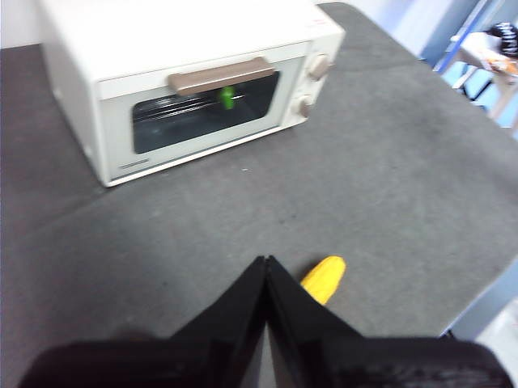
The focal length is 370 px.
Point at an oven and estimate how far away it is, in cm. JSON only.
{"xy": [185, 82], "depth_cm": 40.7}
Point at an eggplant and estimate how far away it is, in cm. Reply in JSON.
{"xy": [227, 98], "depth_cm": 51.7}
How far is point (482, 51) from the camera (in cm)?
181.4
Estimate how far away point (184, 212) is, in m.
0.539
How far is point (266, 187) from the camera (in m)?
0.600
